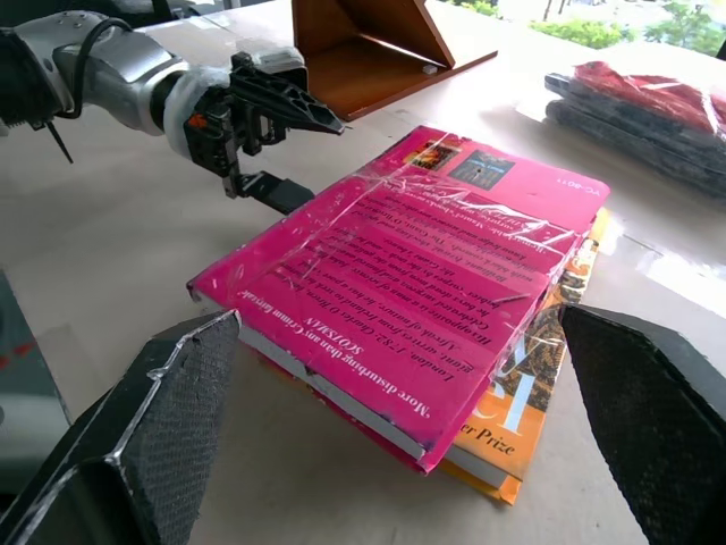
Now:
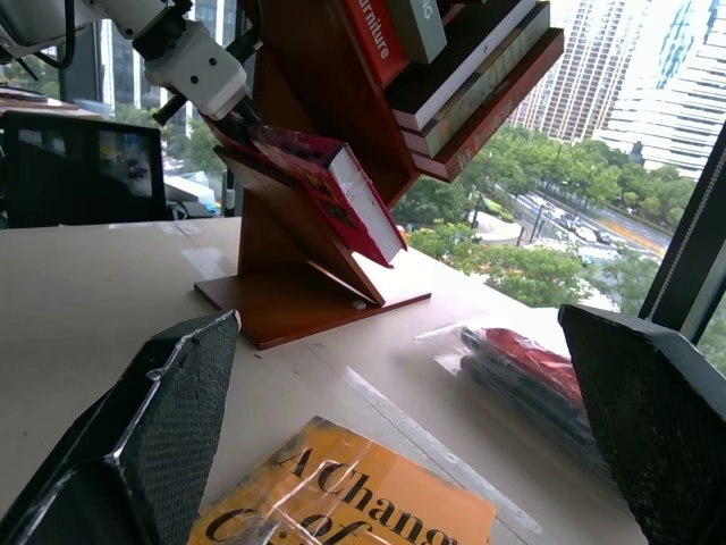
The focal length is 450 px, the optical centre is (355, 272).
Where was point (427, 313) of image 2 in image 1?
[499, 70]
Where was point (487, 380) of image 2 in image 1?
[577, 119]
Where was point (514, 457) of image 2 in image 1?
[613, 180]
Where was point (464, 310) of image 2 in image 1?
[537, 63]
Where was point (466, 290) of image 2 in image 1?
[532, 42]
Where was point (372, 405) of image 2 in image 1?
hidden
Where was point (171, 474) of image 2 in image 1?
on the gripper
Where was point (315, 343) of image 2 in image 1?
[398, 109]
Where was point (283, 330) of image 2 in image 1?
[364, 101]
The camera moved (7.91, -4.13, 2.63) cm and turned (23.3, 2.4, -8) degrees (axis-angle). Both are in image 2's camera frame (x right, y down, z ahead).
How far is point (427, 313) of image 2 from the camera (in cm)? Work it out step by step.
Same point in image 1: (499, 70)
Lens distortion: small
With the camera's turn undone = (499, 70) rotated by (-23.3, -2.4, 8) degrees = (480, 284)
Disparity in x = 480 - 427 = 53 px
Pixels from centre = 480 - 355 = 125 px
Depth = (focal length × move right - pixels from centre × move ahead) / disparity = (450 × 7.91 - 125 × 2.63) / 53 = (3559.5 - 328.75) / 53 = 3230.75 / 53 = 61.0 cm
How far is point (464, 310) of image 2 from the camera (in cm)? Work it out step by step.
Same point in image 1: (537, 63)
Lens distortion: small
With the camera's turn undone = (537, 63) rotated by (-23.3, -2.4, 8) degrees = (514, 283)
Disparity in x = 514 - 464 = 50 px
Pixels from centre = 514 - 355 = 159 px
Depth = (focal length × move right - pixels from centre × move ahead) / disparity = (450 × 7.91 - 159 × 2.63) / 50 = (3559.5 - 418.17) / 50 = 3141.33 / 50 = 62.8 cm
